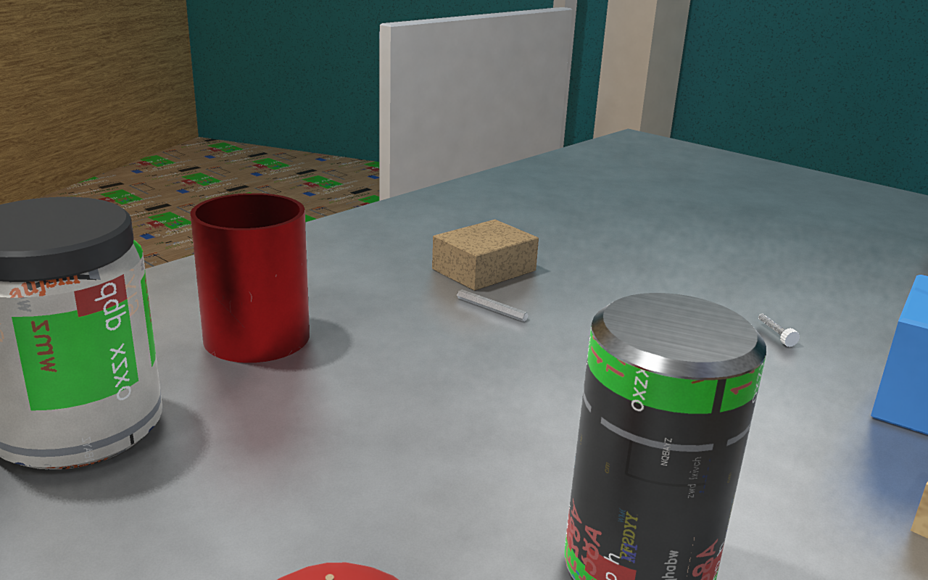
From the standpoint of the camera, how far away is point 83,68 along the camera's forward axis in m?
3.641

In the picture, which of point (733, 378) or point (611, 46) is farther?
point (611, 46)

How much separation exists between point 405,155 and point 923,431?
1742mm

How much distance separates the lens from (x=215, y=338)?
1.703 feet

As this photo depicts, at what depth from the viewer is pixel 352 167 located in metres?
4.114

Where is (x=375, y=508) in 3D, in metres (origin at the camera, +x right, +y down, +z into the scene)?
(-0.043, 0.105, 0.401)

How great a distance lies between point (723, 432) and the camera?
12.02 inches

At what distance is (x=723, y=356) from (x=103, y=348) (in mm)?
283

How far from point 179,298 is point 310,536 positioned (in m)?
0.277

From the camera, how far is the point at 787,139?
3571 mm

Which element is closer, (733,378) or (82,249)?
(733,378)

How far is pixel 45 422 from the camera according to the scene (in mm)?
398

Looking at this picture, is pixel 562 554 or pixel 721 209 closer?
pixel 562 554

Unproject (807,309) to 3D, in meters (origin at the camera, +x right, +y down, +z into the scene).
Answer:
(0.258, 0.015, 0.627)

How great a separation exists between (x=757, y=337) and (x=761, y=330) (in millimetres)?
295

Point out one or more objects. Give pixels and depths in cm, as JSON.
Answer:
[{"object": "mug", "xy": [251, 275], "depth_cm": 49.6}]

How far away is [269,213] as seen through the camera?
0.548 meters

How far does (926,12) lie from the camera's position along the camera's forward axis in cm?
323.2
